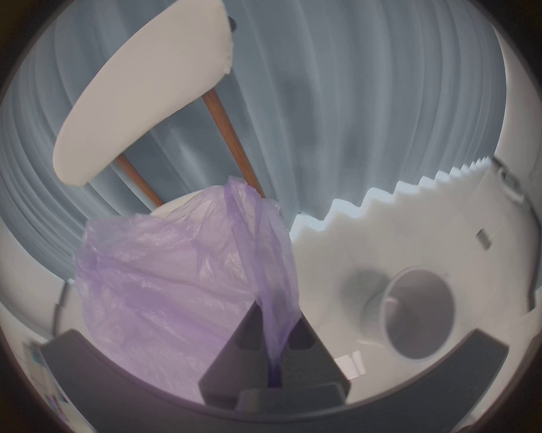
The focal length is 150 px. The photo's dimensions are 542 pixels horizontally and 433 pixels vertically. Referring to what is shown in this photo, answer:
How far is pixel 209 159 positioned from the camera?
0.391m

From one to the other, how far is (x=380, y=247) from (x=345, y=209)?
0.258 meters

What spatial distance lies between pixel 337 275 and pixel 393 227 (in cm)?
36.1

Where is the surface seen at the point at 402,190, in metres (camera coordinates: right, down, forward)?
(0.749, -0.148, 0.652)

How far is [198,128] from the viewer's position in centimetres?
33.1

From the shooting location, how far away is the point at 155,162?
38.1 centimetres

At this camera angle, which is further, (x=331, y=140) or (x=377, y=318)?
(x=331, y=140)

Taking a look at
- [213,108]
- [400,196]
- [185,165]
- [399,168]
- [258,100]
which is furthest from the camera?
[400,196]

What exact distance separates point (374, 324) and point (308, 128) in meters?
0.577

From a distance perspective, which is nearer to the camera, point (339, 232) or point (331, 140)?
point (331, 140)

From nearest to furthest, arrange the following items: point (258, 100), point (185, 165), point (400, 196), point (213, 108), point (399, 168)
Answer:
point (213, 108)
point (258, 100)
point (185, 165)
point (399, 168)
point (400, 196)

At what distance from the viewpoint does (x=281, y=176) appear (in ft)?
1.560

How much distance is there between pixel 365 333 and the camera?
0.356 metres

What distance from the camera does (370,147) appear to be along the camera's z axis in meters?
0.413

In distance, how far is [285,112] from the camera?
0.352 metres

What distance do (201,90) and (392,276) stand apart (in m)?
0.774

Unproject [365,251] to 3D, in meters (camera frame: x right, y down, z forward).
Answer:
(0.398, 0.143, 0.537)

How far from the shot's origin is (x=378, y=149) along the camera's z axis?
0.507 meters

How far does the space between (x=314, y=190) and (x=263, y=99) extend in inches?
14.07

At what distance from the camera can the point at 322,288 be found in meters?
0.501

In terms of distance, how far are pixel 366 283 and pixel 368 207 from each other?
1.255ft

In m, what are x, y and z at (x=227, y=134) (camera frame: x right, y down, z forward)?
(-0.089, -0.171, 0.271)
